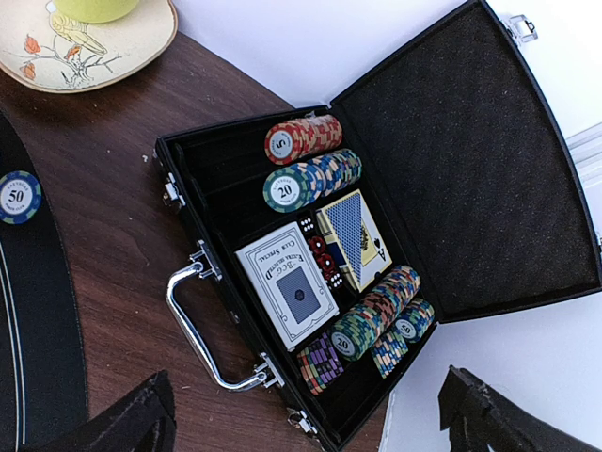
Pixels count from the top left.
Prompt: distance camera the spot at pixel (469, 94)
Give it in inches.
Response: Estimated at 10.0 inches.

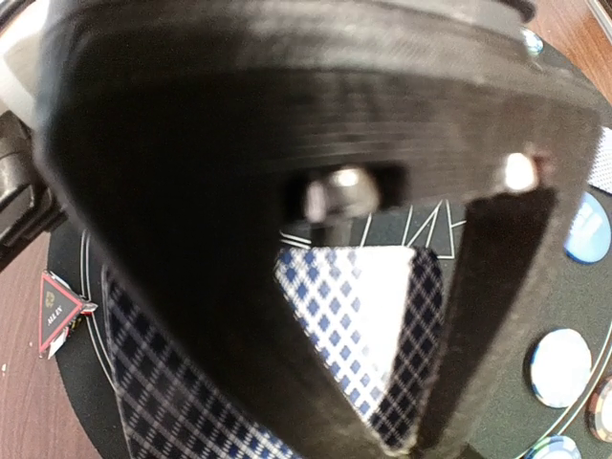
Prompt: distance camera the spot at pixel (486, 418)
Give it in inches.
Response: Estimated at 5.1 inches.

